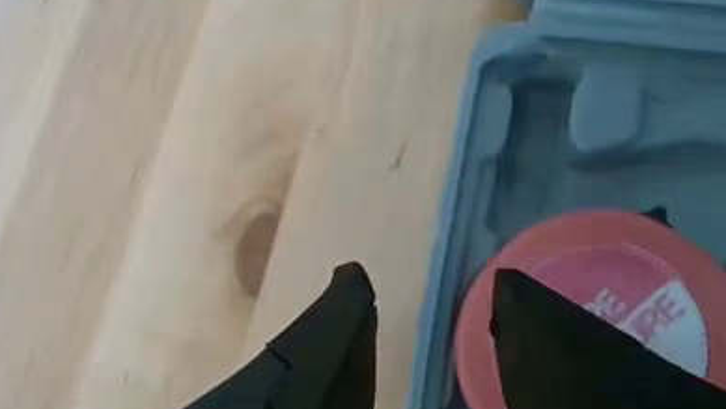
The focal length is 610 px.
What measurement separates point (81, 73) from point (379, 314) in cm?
12.4

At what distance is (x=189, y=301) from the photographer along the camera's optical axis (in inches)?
6.85

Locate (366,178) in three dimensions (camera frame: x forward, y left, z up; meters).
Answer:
(0.170, -0.001, 0.007)

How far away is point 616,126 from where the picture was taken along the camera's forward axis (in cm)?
14.2

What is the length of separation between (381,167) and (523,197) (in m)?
0.041

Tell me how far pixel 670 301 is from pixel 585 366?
0.057 metres

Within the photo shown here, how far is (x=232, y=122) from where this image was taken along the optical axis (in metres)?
0.182

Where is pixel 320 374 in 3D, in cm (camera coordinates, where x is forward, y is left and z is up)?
(6.7, 0.5, -1.9)

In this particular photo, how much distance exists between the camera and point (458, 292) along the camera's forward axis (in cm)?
13.6

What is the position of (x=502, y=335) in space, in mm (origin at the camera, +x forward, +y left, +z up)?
(98, -23, -21)

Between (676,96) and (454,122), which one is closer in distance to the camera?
(676,96)

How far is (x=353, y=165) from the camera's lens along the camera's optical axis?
17.2cm

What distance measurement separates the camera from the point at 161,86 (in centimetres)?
18.9

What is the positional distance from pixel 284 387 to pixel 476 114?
0.099 metres

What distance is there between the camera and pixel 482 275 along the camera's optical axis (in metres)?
0.130

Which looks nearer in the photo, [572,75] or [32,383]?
[572,75]

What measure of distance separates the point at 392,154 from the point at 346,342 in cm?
10.0

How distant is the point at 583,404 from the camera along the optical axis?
70mm

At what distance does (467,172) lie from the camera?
0.144 metres

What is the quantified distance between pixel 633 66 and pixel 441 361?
83 millimetres
